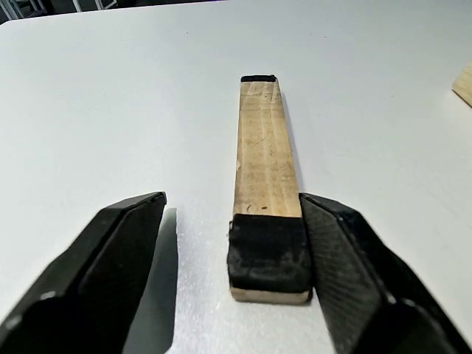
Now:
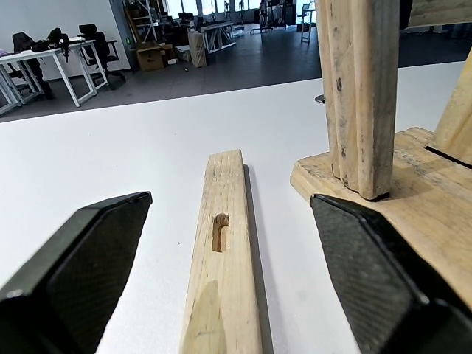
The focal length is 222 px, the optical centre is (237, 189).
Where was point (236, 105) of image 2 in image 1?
out of view
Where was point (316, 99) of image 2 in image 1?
out of view
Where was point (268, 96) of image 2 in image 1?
out of view
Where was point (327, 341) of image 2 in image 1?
out of view
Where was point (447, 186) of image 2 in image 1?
out of view
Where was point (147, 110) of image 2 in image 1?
out of view
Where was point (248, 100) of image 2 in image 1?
out of view
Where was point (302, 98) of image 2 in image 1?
out of view
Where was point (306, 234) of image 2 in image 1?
out of view
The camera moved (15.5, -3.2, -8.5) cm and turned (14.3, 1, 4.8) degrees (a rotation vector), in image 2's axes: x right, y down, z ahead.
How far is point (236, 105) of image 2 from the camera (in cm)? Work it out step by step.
In image 1: out of view, so can't triangulate
Depth ≈ 39.4 cm
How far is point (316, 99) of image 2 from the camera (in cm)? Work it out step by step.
In image 1: out of view, so can't triangulate
Depth ≈ 38.3 cm
